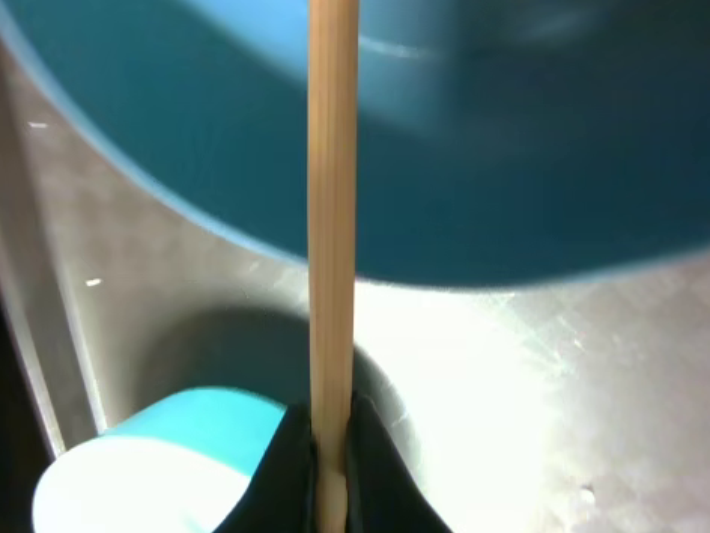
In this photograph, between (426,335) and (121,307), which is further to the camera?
(121,307)

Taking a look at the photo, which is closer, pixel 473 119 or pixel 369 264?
pixel 369 264

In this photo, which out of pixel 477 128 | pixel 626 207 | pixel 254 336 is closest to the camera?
pixel 626 207

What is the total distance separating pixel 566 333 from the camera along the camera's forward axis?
0.470 ft

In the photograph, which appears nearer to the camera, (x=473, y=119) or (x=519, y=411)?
(x=473, y=119)

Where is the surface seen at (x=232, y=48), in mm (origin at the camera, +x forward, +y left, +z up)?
(127, 33, 58)

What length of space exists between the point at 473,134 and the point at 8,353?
0.199 metres

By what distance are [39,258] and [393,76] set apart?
0.491 ft

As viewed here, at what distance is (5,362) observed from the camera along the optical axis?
192mm

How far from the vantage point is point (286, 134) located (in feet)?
0.397

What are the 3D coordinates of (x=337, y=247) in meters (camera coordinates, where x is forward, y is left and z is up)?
(0.078, 0.003, 0.003)

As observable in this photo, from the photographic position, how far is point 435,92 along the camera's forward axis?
12.5cm

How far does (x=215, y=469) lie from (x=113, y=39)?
113 millimetres

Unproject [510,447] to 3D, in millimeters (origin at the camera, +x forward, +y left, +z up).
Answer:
(161, -50, -58)

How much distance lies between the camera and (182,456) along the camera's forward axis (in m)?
0.134

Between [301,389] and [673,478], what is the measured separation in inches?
4.58

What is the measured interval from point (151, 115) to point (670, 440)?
166 mm

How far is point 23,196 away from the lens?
0.171 m

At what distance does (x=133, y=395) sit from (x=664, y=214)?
0.192 m

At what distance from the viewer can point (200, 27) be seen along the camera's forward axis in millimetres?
124

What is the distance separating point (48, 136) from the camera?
0.161 m

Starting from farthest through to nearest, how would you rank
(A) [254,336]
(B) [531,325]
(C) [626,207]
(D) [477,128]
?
(A) [254,336] → (B) [531,325] → (D) [477,128] → (C) [626,207]

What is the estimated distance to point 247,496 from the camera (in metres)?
0.062
